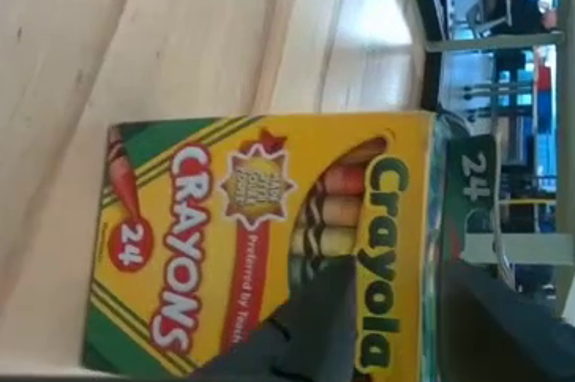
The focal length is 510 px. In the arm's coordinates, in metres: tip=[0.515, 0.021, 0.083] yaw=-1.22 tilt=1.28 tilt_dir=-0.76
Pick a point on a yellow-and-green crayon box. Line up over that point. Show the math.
Yellow-and-green crayon box: at (267, 264)
Spot straight below the gripper: (72, 263)
Error right in the image ≈ 0.006 m
Error up in the image ≈ 0.001 m
Image right, in the arm's axes = (cos(yaw), sin(yaw)) = (cos(-1.22), sin(-1.22)) = (0.344, -0.939)
Image up, in the arm's axes = (-sin(yaw), cos(yaw)) = (0.939, 0.344)
Move = error right · image right + error up · image up = 0.006 · (0.344, -0.939) + 0.001 · (0.939, 0.344) = (0.003, -0.005) m
New position = tip + move = (0.515, 0.021) + (0.003, -0.005) = (0.518, 0.016) m
Distance to move = √(0.003² + (-0.005)²) = 0.006 m
Lined up before the move (within 0.02 m)? 0.006 < 0.02, so yes
